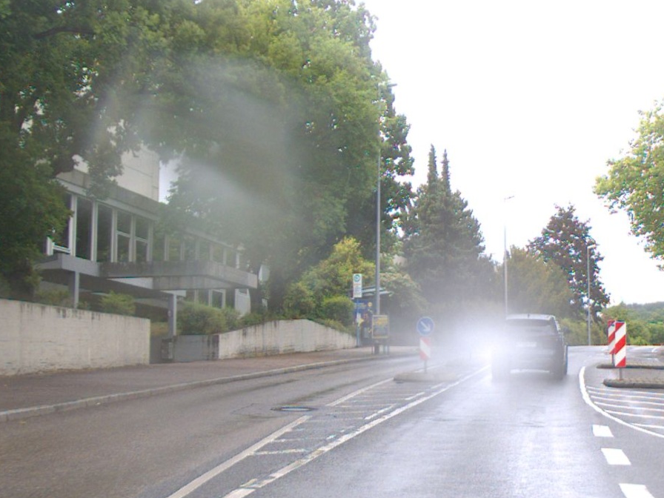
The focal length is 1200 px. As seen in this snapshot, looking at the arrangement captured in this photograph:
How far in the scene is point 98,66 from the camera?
29.8 metres

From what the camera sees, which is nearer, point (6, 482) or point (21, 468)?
point (6, 482)

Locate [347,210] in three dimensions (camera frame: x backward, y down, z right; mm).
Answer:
(-48827, -1472, 637)

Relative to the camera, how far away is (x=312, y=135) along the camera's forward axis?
4470 centimetres

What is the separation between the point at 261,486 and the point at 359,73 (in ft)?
114

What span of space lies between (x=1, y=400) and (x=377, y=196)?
31.6 metres

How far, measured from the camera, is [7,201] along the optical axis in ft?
86.6

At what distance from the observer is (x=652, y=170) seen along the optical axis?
183ft

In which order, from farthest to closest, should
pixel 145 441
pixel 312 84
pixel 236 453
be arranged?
pixel 312 84, pixel 145 441, pixel 236 453

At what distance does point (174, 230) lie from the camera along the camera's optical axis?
43.8 metres

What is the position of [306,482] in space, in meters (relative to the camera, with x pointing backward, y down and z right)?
(-11.04, 2.06, -0.23)

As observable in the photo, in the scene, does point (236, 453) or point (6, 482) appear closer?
point (6, 482)

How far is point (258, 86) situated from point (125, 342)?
23.6ft

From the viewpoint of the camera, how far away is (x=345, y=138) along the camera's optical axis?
143 feet

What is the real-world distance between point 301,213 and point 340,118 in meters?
3.71

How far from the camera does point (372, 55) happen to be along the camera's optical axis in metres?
50.4

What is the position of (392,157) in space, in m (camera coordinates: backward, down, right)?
(-51.90, -3.77, 2.62)

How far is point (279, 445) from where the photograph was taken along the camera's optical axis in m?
14.2

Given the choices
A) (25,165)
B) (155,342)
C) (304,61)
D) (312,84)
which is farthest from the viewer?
(304,61)

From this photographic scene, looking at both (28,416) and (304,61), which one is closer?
(28,416)

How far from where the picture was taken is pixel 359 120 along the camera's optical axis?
42621mm

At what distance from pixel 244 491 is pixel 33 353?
674 inches

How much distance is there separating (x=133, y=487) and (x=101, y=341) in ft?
65.0
